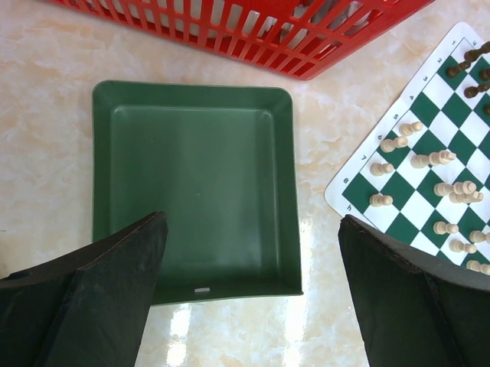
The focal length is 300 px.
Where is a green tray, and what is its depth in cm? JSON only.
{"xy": [203, 154], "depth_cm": 32.9}
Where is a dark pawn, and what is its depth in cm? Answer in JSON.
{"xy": [452, 72], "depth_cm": 39.8}
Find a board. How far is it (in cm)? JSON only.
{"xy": [432, 99], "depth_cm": 39.6}
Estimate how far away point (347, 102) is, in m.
0.371
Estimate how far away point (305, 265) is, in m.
0.343
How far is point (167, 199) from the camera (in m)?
0.317
